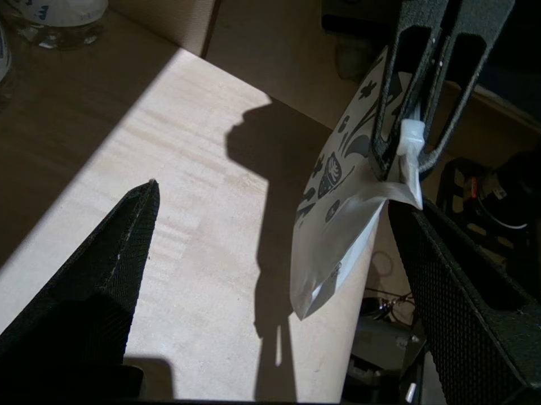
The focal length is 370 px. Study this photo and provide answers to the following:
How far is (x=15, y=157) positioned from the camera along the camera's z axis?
0.199m

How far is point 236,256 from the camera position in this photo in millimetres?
223

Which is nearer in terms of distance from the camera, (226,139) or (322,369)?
(322,369)

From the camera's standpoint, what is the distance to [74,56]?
0.797 feet

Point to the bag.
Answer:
[336,236]

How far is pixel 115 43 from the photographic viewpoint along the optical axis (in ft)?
0.854

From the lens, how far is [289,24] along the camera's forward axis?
5.022ft

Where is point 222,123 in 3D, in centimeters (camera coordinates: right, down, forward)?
(-3.5, -5.7, 26.4)

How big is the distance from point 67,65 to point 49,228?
0.391 feet

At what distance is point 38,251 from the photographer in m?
0.182

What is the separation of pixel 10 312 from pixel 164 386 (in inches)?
3.29

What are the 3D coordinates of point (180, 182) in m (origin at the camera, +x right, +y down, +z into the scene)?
(-0.058, -0.013, 0.231)

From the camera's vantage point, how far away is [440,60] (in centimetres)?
15.0

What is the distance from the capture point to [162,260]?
205 millimetres

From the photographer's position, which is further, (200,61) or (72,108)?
(200,61)

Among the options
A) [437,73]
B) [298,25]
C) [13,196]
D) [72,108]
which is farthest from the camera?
[298,25]

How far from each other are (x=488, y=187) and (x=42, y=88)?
0.524 meters
